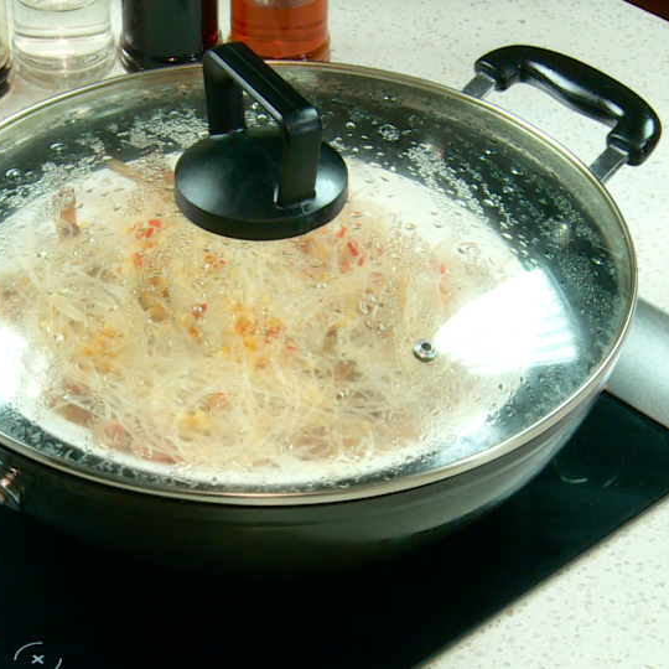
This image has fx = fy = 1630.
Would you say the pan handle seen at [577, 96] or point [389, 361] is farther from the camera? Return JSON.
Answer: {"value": "pan handle seen at [577, 96]"}
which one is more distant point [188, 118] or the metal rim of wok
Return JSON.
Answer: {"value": "point [188, 118]"}
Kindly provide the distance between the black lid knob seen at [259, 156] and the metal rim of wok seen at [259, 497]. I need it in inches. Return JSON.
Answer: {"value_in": 6}
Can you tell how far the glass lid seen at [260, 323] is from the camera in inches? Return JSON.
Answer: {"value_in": 26}
